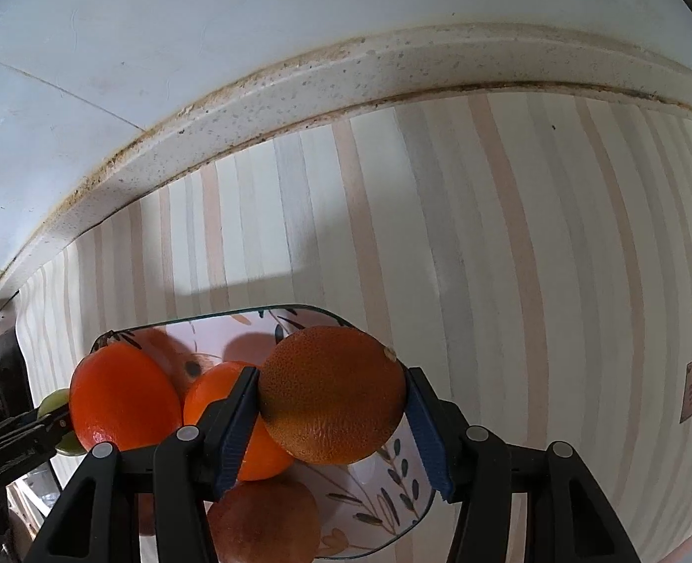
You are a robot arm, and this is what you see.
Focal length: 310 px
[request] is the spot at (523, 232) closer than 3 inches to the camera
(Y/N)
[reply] N
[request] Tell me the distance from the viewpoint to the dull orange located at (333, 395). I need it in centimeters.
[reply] The depth is 8.3 centimeters.
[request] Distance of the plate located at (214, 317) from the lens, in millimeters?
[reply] About 150 millimeters from the camera.
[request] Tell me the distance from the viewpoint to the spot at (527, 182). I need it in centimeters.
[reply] The spot at (527, 182) sits about 14.5 centimeters away.
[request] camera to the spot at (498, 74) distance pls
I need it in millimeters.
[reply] Maybe 140 millimeters.
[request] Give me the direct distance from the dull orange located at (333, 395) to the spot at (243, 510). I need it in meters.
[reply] Best guess: 0.092 meters.
